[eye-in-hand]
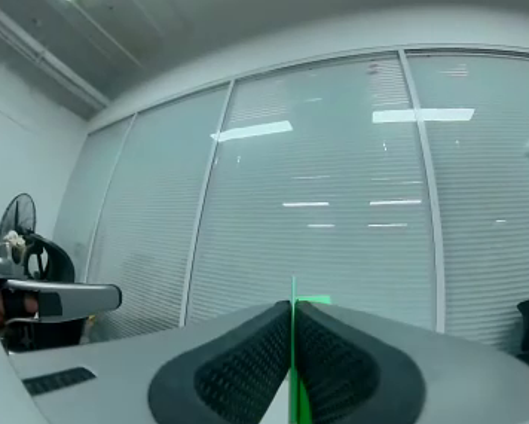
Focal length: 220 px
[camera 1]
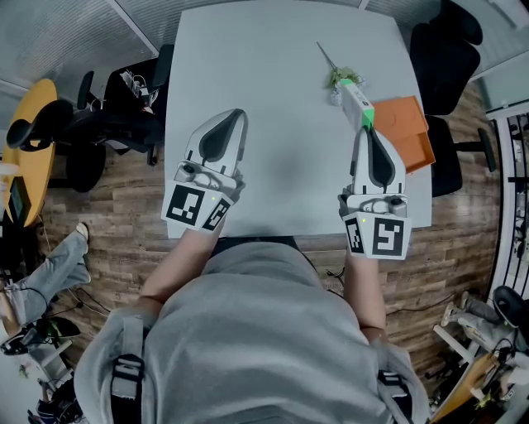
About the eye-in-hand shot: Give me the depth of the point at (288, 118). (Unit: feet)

Looks like 4.1 feet.

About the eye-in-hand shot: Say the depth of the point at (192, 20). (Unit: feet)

Approximately 7.4 feet.

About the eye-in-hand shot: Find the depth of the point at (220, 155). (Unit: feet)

I'd say 4.6 feet.

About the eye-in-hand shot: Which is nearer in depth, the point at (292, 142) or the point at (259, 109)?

Should be the point at (292, 142).

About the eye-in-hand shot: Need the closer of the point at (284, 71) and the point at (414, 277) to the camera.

That's the point at (414, 277).

